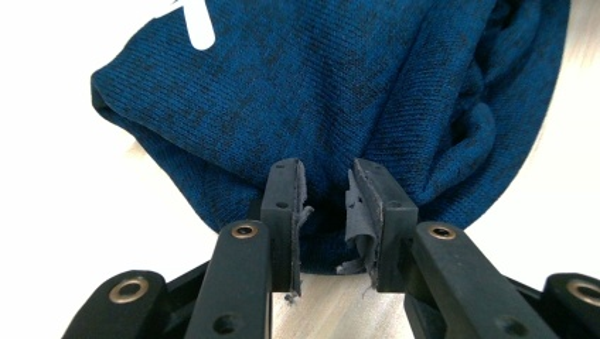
**For this image, determine the depth of the spot at (x=123, y=91).**
roughly 0.10 meters

**Please give distance of the spot at (x=221, y=17) from the spot at (x=555, y=161).**
roughly 0.16 meters

**How far off is the spot at (x=113, y=88) from whoever took this picture?**
roughly 0.10 meters

**Depth-wise, the spot at (x=429, y=173) or the spot at (x=221, y=17): which comes first?**
the spot at (x=429, y=173)

